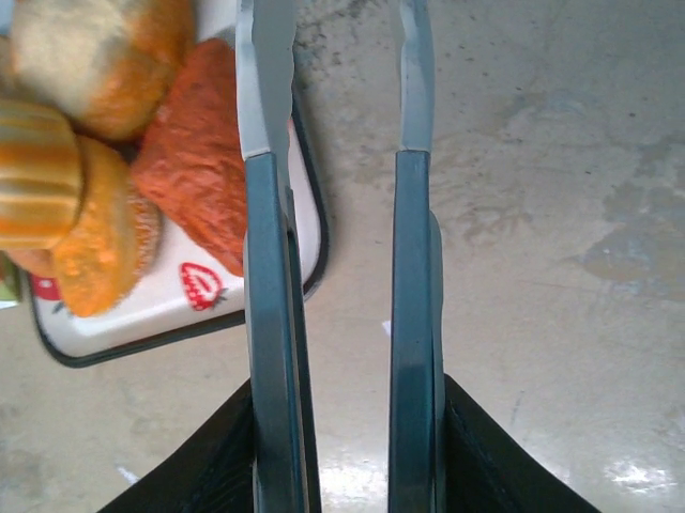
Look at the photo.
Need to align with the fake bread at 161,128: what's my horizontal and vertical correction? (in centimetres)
11.1 centimetres left; 2.5 centimetres up.
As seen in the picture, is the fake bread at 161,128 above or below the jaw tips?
Above.
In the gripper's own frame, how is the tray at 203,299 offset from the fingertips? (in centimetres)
9.8 centimetres left; 8.6 centimetres down; 16.7 centimetres forward.
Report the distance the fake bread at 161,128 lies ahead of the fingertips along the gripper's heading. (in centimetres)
18.2 centimetres.
